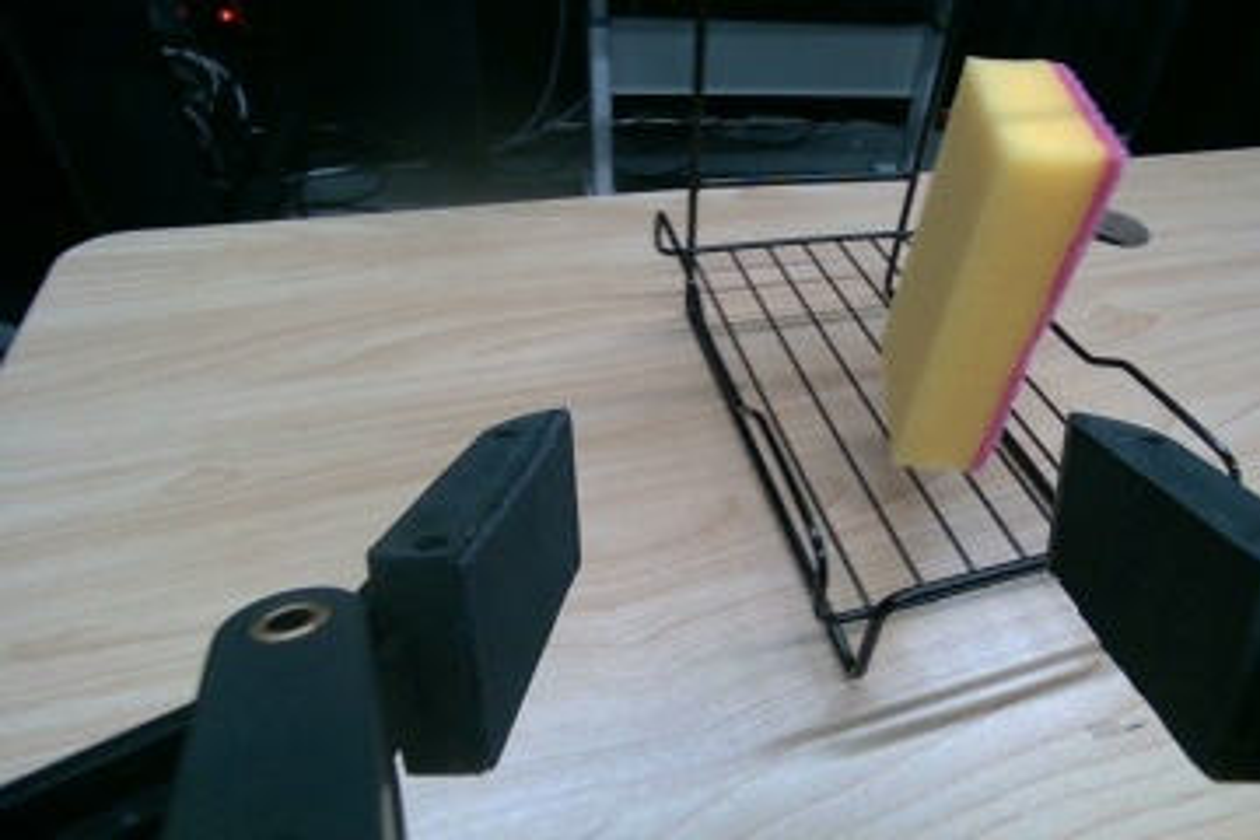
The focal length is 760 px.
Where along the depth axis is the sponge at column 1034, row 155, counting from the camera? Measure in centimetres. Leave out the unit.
17.9
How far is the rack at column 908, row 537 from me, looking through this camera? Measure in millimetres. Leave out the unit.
272
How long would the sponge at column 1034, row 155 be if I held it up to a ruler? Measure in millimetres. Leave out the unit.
122
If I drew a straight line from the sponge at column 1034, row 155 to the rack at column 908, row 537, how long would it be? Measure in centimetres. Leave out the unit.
14.1
